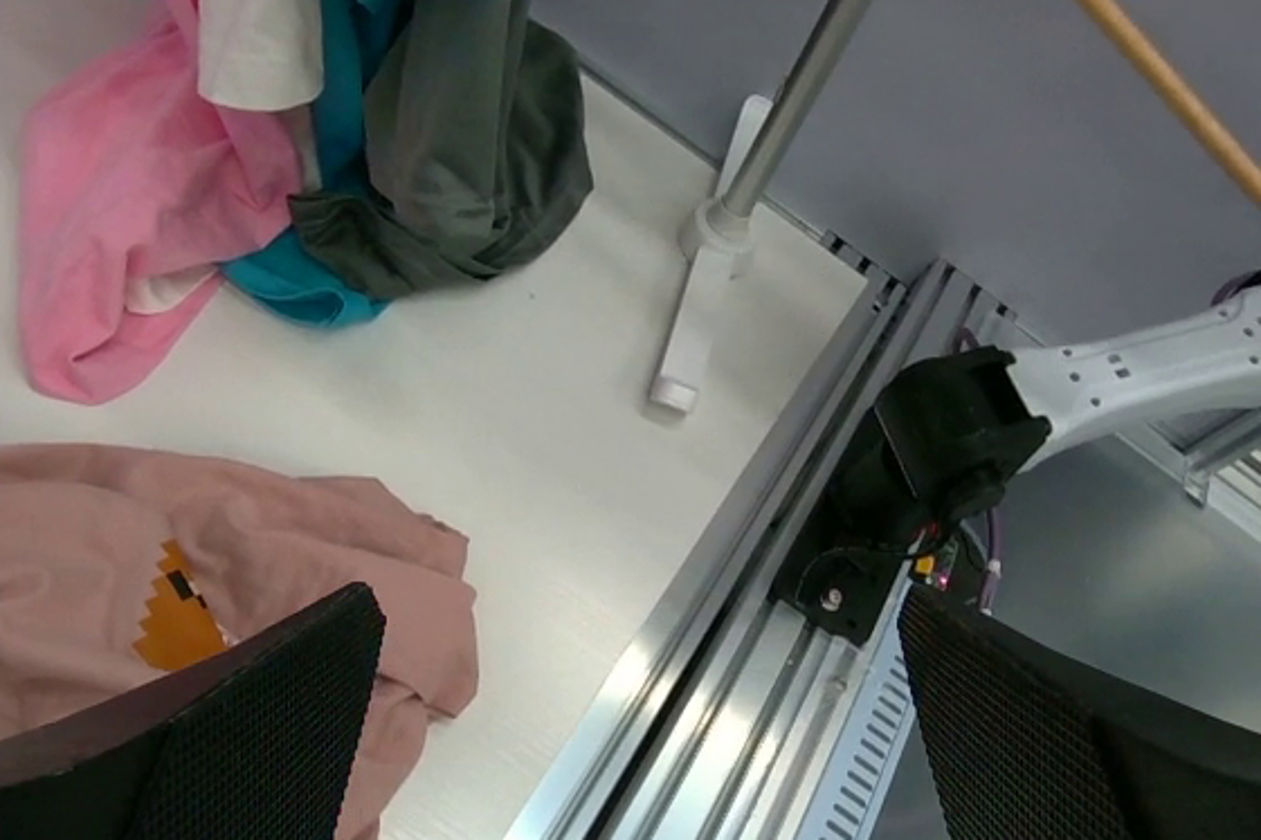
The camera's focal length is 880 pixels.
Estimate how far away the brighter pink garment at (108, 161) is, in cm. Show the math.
Real size ~ 13.3 cm
Opposite edges: (35, 110), (240, 255)
Apparent size = sqrt((240 - 35)**2 + (255 - 110)**2) = 251 px
Distance from the camera = focal length * real size / apparent size = 880 * 13.3 / 251 = 46.6 cm
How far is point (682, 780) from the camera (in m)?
0.47
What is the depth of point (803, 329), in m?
0.68
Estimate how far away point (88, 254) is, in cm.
43.5
